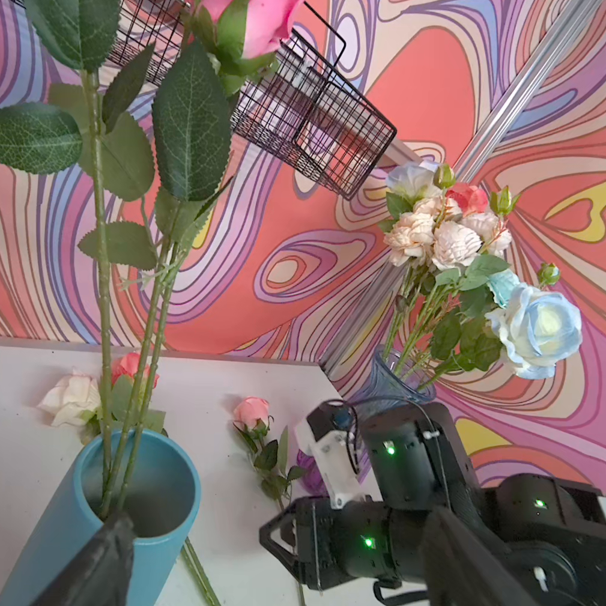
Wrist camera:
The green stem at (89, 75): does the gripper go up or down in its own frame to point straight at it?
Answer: up
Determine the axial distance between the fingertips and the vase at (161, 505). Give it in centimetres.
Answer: 11.2 cm
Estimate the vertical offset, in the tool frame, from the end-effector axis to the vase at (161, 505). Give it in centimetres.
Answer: down 12.7 cm
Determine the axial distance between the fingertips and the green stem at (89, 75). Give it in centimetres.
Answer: 13.5 cm
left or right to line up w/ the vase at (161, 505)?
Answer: left
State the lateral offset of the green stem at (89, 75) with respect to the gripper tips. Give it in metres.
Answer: left 0.077 m
